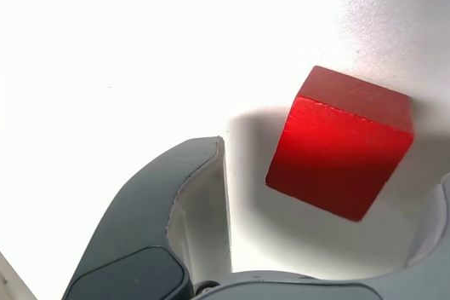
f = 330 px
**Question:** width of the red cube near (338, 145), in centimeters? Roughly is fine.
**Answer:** 4

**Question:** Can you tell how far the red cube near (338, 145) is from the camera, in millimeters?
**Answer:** 114

